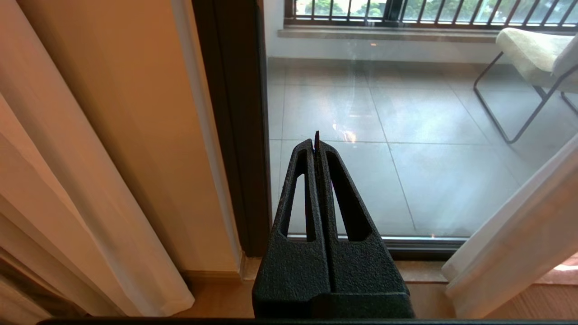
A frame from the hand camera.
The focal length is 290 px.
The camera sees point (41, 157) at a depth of 441 mm.
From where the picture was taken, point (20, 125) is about 399 mm away.
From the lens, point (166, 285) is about 802 mm away.
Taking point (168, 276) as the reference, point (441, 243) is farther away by 328 mm.
